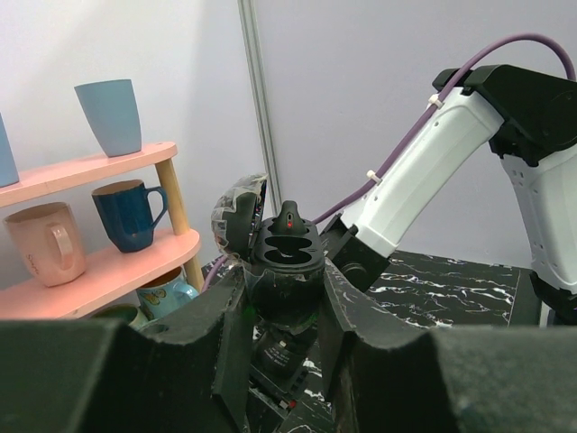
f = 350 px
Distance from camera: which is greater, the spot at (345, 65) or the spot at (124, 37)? spot at (345, 65)
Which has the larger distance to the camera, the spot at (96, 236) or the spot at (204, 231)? spot at (204, 231)
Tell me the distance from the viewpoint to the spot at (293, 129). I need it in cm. 101.8
